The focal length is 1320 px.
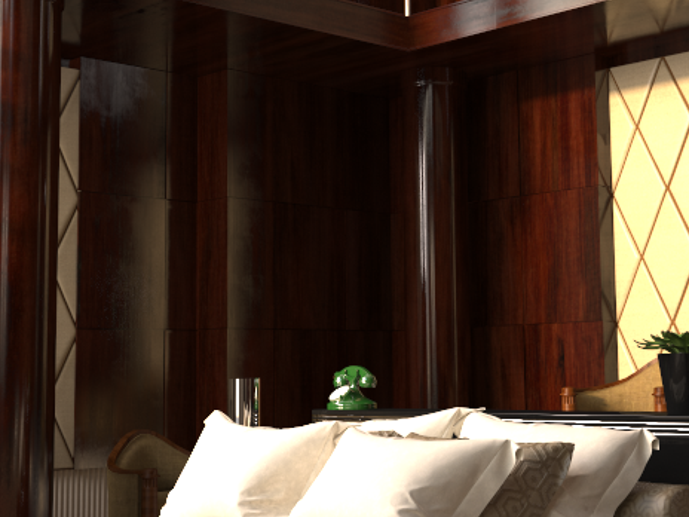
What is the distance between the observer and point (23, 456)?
15.2ft

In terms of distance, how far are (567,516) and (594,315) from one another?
3.14m

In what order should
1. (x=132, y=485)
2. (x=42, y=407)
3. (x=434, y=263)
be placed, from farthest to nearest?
(x=434, y=263)
(x=132, y=485)
(x=42, y=407)

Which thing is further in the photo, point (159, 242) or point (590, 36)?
point (159, 242)

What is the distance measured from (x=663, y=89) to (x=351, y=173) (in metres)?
1.70

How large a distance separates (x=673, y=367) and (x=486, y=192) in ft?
10.8

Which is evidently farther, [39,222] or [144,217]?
[144,217]

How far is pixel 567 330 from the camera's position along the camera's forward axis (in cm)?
596

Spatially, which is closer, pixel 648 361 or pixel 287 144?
pixel 648 361

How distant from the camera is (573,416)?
325 centimetres

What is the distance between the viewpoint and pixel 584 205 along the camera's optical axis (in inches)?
233

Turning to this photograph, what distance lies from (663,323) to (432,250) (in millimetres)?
1121

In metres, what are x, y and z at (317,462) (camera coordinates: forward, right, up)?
(3.06, -0.06, -0.47)

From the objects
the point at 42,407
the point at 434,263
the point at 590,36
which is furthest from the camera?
the point at 434,263

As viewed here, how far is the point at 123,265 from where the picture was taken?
604 centimetres

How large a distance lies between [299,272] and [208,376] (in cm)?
67

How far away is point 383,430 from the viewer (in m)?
3.40

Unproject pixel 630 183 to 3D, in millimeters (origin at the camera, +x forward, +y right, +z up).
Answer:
(5851, 1284, 337)

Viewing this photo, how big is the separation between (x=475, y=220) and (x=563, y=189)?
21.9 inches

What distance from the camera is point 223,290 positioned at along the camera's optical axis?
20.2 feet

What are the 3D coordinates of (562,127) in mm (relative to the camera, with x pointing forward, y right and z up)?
(6042, 1008, 609)

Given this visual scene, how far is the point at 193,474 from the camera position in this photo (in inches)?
126

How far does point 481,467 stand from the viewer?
8.86 ft
